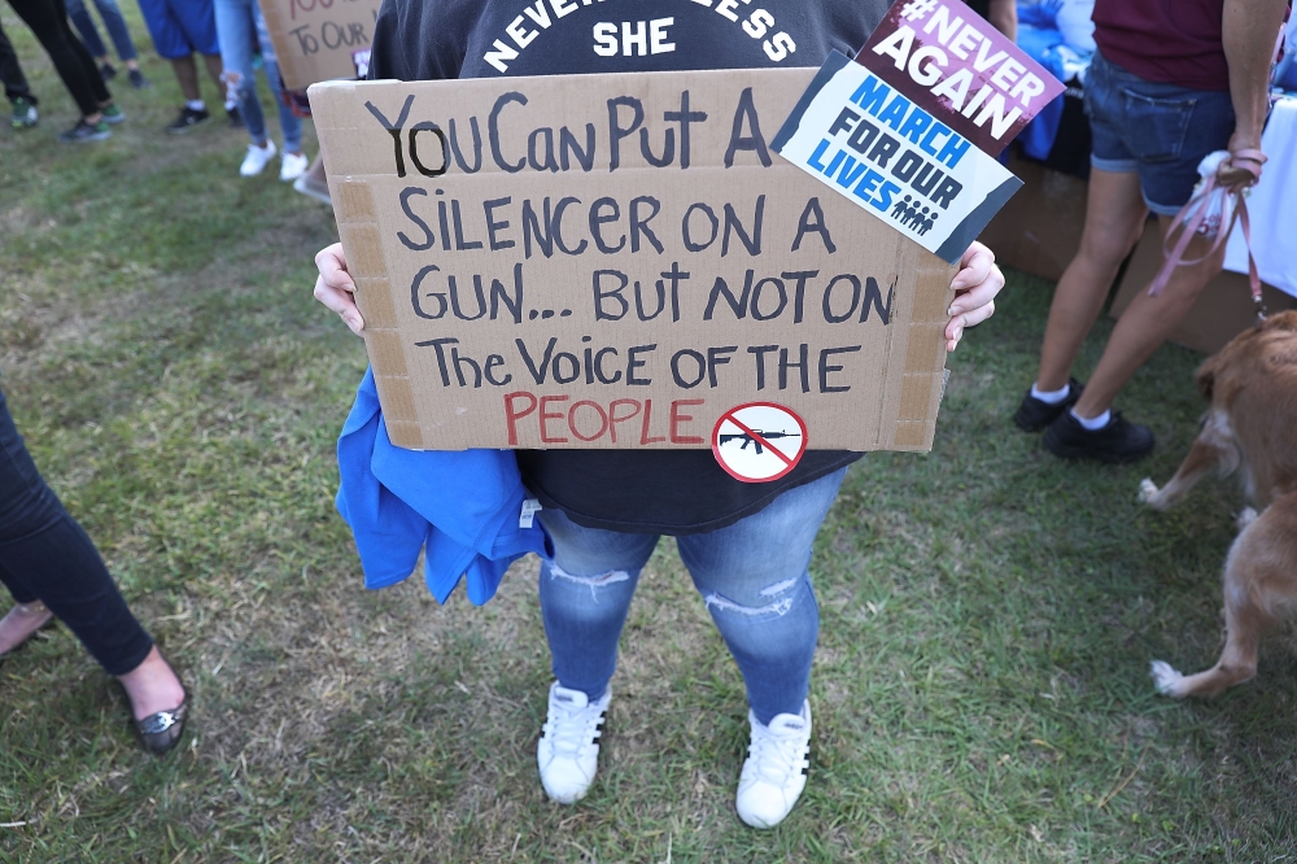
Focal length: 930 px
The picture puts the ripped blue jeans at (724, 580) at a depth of 4 feet.
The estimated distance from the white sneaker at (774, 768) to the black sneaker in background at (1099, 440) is 4 feet.
